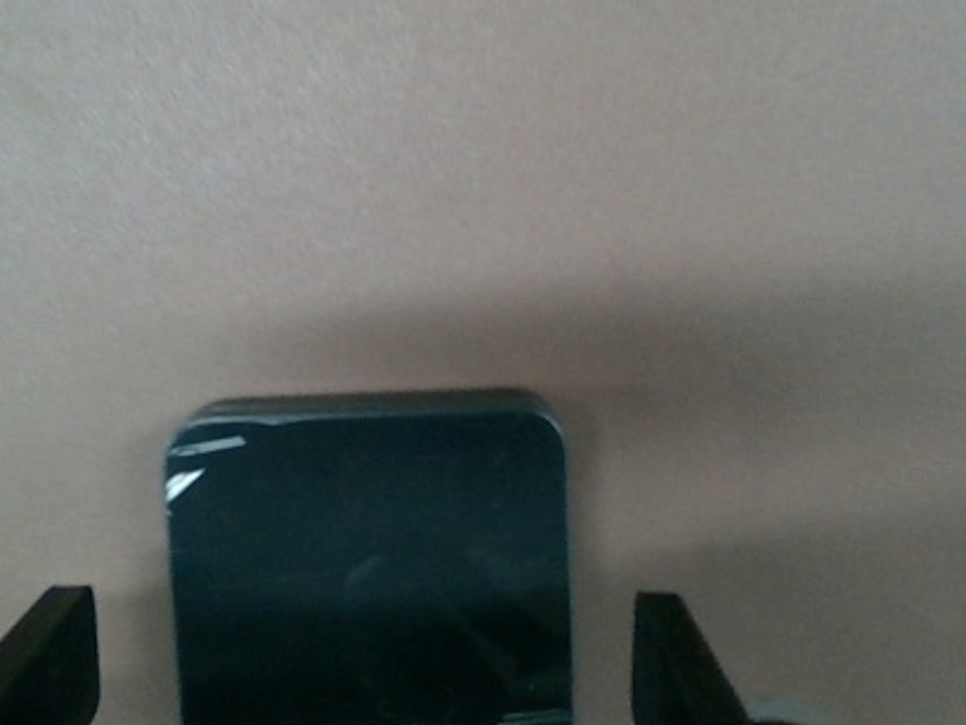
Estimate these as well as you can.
### How far apart are the fingertips and the black phone at (371, 622)?
0.3 cm

